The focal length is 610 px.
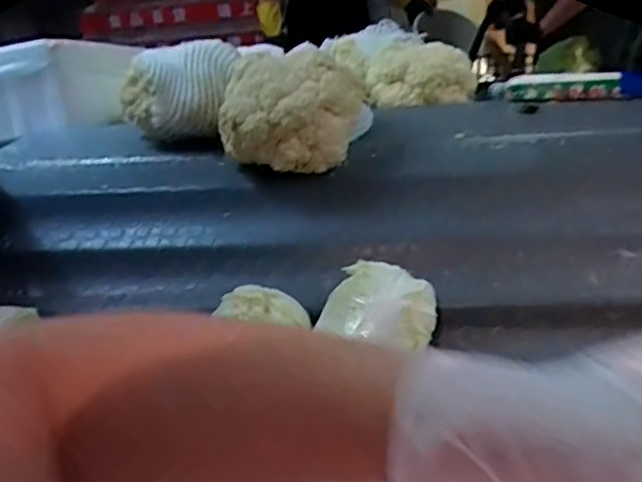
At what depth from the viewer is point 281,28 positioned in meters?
2.266

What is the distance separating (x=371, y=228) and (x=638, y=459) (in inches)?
24.42

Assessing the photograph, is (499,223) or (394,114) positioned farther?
(394,114)

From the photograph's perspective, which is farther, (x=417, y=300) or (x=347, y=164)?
(x=347, y=164)

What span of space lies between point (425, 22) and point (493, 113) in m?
1.636

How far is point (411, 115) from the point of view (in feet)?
3.151

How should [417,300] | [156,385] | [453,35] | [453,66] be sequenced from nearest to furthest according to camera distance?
[156,385] → [417,300] → [453,66] → [453,35]

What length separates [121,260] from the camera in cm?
84.6

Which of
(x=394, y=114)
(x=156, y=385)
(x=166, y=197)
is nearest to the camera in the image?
(x=156, y=385)

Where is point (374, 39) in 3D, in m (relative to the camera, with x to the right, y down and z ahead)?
(0.113, -0.425, 1.292)

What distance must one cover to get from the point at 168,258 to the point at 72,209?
0.143 m

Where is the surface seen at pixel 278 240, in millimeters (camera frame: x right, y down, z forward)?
(-57, -1, 819)

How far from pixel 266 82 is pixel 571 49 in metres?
0.777

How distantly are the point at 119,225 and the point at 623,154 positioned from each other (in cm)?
68.3

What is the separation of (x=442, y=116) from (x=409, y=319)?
0.425 m

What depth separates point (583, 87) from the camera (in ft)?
3.169

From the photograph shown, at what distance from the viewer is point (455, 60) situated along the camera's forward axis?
1081 millimetres

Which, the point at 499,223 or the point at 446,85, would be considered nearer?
the point at 499,223

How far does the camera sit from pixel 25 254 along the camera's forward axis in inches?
33.17

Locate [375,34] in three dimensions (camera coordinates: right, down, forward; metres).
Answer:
(0.115, -0.434, 1.289)

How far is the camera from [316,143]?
80.9 centimetres

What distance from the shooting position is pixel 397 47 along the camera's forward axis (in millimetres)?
1128

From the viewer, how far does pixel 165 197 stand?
0.852 m
